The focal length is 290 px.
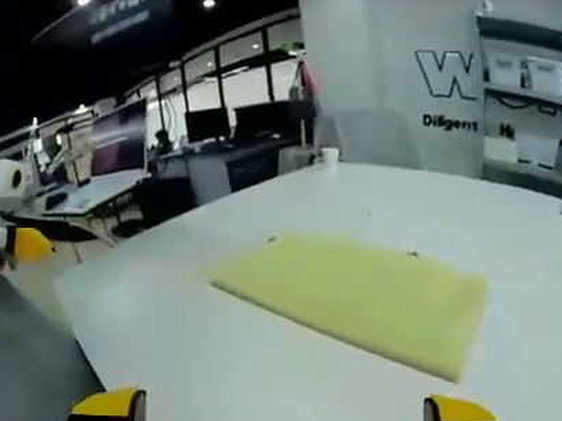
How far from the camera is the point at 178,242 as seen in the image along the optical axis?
621 mm

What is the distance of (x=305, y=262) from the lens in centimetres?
46.1

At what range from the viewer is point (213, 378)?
0.844 ft

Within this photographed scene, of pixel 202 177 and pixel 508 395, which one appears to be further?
pixel 202 177

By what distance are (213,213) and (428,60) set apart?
100.07 inches

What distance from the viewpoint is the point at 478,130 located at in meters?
2.112

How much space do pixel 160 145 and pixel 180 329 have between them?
494.3 centimetres

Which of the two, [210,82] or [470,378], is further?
[210,82]

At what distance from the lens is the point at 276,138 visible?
2778mm

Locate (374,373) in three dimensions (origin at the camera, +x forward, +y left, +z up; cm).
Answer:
(24.2, -9.3, -15.5)

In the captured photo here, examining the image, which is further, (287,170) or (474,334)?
(287,170)

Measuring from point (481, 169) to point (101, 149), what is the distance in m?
2.271

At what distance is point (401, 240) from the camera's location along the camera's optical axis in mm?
506

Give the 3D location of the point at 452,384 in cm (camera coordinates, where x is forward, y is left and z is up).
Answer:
(20.7, -16.7, -15.7)

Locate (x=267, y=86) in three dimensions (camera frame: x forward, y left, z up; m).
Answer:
(4.003, 0.193, 1.828)

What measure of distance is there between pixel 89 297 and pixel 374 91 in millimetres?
2717

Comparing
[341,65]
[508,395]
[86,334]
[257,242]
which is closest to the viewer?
[508,395]

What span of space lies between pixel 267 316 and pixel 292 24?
407.6 centimetres

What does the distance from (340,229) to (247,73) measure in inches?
164.68

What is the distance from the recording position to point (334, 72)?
2.634 m

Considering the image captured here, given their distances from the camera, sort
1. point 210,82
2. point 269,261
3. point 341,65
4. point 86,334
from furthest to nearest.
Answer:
point 210,82 → point 341,65 → point 269,261 → point 86,334

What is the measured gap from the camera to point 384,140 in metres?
1.390

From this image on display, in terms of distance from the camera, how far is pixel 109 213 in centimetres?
350.6
